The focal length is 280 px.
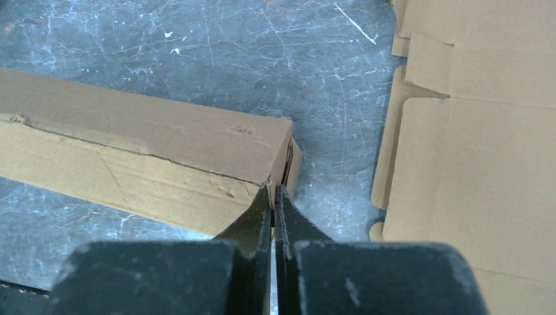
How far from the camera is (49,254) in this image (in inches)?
14.34

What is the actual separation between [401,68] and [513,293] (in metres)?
0.265

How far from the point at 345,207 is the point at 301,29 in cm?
21.6

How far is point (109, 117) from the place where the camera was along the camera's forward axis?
0.163 metres

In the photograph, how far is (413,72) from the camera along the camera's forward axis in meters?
0.298

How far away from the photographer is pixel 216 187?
0.470 ft

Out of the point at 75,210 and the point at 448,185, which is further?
the point at 75,210

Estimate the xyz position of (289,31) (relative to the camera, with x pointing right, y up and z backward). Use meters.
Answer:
(0.015, 0.153, -0.340)

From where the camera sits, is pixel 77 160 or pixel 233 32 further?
pixel 233 32

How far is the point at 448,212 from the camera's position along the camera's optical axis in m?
0.305

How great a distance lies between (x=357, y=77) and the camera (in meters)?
0.328

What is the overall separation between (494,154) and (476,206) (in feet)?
0.193

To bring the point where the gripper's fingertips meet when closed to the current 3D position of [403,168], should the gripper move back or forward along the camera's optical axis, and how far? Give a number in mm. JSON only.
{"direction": "forward", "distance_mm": 149}

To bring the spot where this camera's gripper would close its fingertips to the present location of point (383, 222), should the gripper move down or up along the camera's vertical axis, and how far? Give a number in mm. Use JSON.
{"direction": "down", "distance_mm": 53}

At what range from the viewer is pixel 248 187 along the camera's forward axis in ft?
0.444

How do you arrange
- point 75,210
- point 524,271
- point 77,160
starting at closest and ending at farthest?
point 77,160 < point 524,271 < point 75,210

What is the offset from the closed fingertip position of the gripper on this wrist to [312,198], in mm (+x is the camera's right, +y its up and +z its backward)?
(43, -30, -179)

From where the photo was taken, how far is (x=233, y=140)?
5.94 inches

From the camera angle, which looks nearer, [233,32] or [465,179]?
[465,179]

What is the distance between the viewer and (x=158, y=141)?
151 mm

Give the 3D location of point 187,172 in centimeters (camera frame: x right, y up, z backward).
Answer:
(-4.5, -0.7, -14.4)

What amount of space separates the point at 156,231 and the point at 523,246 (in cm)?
41.3

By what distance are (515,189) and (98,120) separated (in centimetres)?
38.7

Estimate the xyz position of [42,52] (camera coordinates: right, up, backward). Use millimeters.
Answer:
(-314, 143, -377)

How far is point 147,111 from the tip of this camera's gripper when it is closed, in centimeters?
9.0

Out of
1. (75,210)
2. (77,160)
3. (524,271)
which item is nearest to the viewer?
(77,160)

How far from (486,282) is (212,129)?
331 mm
